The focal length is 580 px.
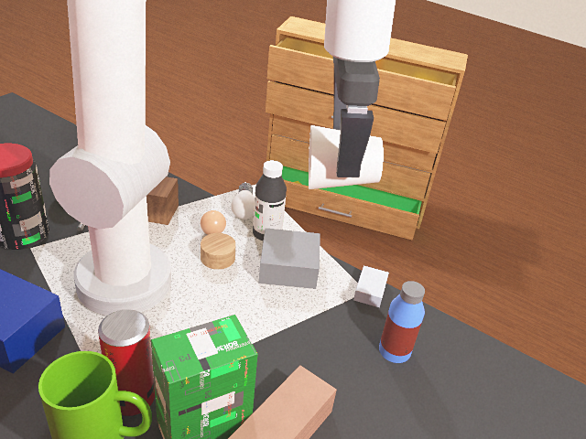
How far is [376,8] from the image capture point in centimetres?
49.9

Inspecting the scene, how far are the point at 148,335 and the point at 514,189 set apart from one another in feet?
7.857

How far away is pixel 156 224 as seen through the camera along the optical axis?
0.993 m

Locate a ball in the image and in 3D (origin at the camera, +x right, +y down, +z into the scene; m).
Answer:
[212,222], at (-0.130, 0.005, 0.955)

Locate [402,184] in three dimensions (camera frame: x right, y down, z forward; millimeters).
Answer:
(432, -139, 2275)

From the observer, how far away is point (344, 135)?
535 mm

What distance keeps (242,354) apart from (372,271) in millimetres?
364

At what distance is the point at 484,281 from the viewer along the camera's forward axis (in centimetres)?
216.0

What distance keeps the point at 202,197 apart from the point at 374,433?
54.0 cm

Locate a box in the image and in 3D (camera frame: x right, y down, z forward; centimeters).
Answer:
(371,286), at (12.0, 10.4, 88.8)

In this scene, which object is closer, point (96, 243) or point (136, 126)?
point (136, 126)

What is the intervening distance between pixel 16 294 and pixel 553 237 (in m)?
2.218

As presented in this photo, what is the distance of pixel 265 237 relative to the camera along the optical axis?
0.924 m

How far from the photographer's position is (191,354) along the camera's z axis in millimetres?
599

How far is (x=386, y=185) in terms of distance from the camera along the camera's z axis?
7.542 ft

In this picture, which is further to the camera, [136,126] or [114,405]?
[136,126]

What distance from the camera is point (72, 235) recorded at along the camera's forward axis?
95.2cm

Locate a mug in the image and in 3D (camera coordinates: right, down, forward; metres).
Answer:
(82, 388), at (-0.237, 0.191, 0.668)

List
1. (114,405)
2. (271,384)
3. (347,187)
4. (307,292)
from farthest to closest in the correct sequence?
1. (347,187)
2. (307,292)
3. (271,384)
4. (114,405)

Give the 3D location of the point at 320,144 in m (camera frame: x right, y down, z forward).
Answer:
(0.029, -0.076, 0.593)
